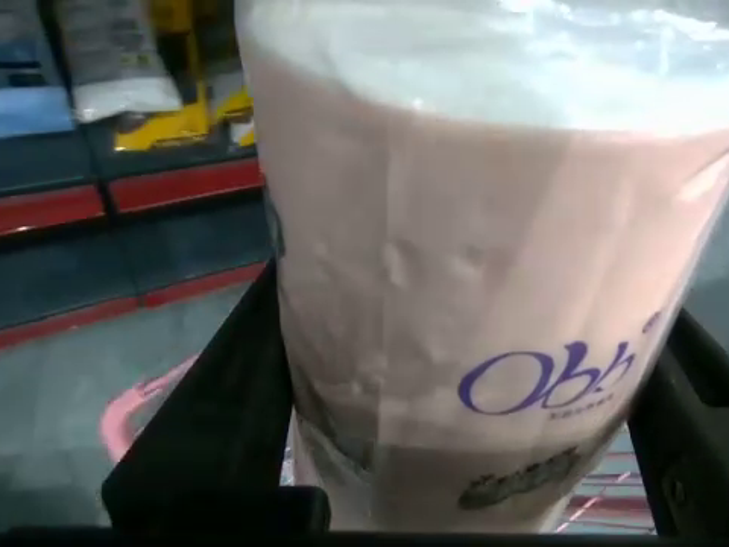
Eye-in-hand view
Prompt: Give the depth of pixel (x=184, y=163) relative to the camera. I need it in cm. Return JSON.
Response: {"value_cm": 57.4}

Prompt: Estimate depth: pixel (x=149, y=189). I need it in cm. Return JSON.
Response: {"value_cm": 56.8}

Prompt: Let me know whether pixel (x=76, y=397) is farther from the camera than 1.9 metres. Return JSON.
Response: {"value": false}

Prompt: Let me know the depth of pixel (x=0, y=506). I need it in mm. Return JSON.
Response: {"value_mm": 840}

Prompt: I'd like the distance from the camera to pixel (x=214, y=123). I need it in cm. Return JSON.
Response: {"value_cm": 56.6}

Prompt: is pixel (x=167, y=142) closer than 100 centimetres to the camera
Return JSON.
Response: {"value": true}

